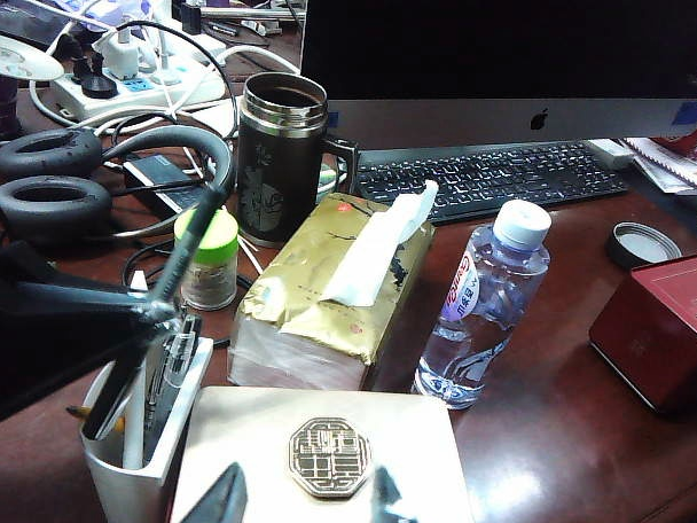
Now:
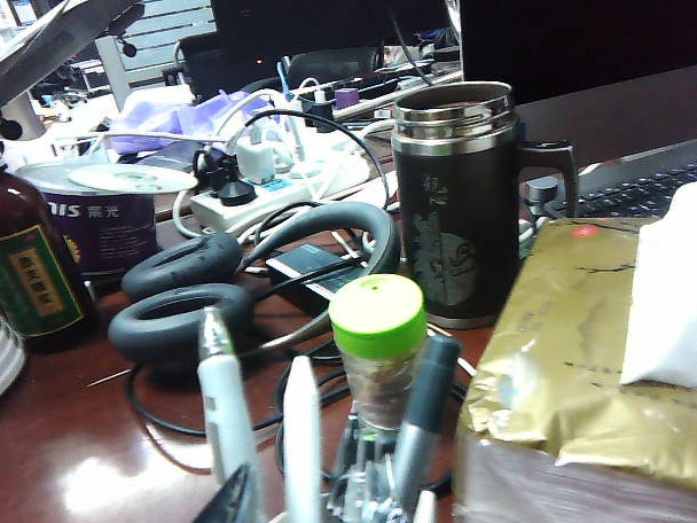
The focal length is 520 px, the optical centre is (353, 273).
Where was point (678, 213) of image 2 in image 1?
[388, 212]
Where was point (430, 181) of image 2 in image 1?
[260, 148]
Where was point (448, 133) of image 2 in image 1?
[278, 121]
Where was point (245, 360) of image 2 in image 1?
[101, 243]
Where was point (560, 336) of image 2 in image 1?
[302, 271]
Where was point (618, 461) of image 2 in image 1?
[304, 334]
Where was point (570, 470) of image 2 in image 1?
[284, 336]
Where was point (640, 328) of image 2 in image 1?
[337, 275]
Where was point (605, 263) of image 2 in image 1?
[343, 232]
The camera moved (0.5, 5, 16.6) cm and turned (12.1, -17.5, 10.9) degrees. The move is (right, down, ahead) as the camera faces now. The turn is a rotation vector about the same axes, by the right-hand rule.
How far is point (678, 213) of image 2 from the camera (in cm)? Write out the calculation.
In image 1: (388, 212)
Lens distortion: small
Corrected for the turn = (388, 212) rotated by (-12.1, 17.5, -10.9) degrees = (553, 300)
Parallax in x = 553 - 678 = -125 px
Pixels from centre = 553 - 353 = 200 px
Depth = (focal length · move right - pixels from centre · move ahead) / parallax = (520 · 0.5 - 200 · 16.6) / (-125) = (260 - 3320) / (-125) = -3060 / (-125) = 24.5 cm
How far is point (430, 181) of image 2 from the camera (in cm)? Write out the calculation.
In image 1: (260, 148)
Lens distortion: small
Corrected for the turn = (260, 148) rotated by (-12.1, 17.5, -10.9) degrees = (409, 265)
Parallax in y = 265 - 181 = 84 px
Pixels from centre = 265 - 273 = -8 px
Depth = (focal length · move down - pixels from centre · move ahead) / parallax = (520 · 5 - (-8) · 16.6) / 84 = (2600 - (-132.8)) / 84 = 2732.8 / 84 = 32.5 cm
